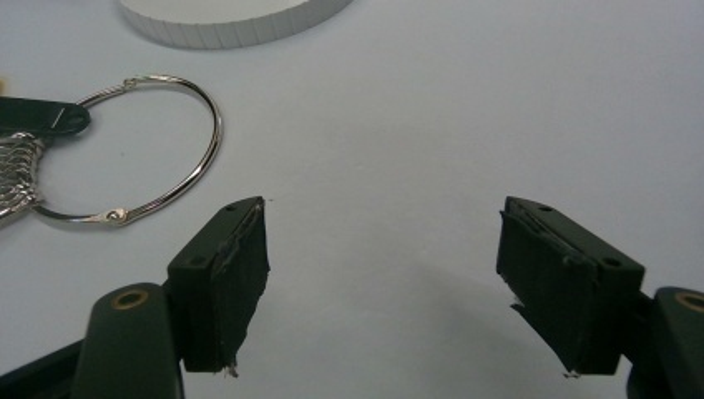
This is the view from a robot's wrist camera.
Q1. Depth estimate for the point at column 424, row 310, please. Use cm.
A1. 12.2 cm

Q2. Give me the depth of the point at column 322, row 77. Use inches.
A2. 7.3 in

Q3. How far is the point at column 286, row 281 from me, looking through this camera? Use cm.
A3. 12.9 cm

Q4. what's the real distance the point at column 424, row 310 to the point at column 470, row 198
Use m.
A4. 0.049 m

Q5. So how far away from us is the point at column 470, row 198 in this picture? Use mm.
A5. 143 mm

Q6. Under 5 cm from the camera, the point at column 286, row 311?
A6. no

